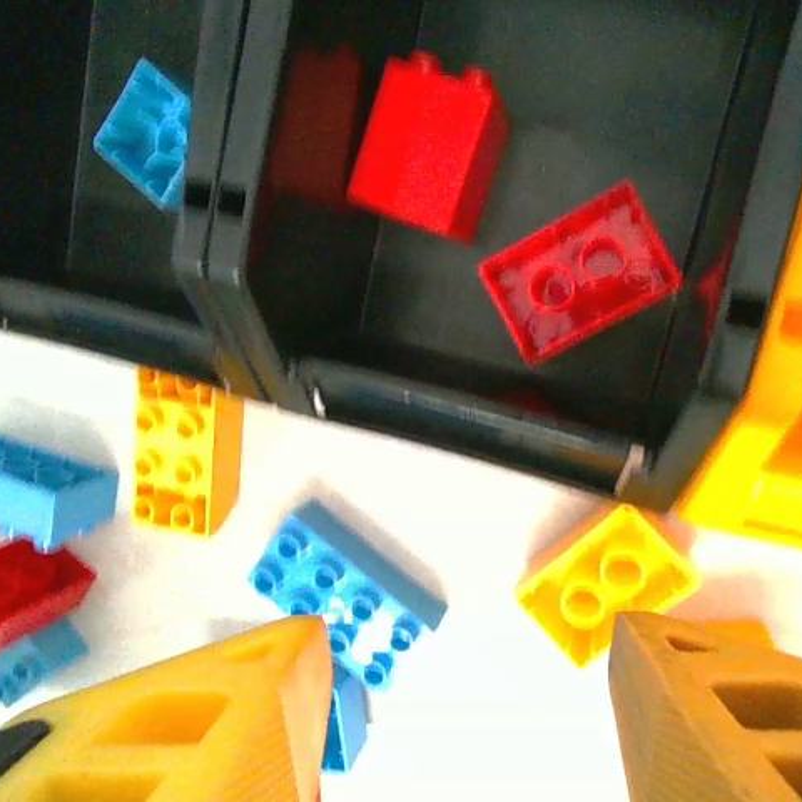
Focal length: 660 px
**In relation to the blue lego at (144, 132), is the yellow lego at (607, 582) right or left in the image?**
right

**Which way in the image, up or down, should the robot move the yellow lego at (607, 582) to put it at the blue lego at (144, 132)?**
up

